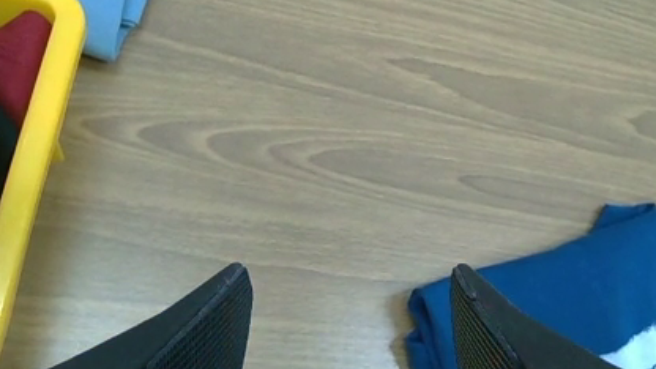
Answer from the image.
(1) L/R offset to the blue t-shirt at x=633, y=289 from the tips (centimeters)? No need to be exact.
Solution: 16 right
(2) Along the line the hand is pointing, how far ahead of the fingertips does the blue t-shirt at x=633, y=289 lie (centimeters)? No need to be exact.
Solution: 11
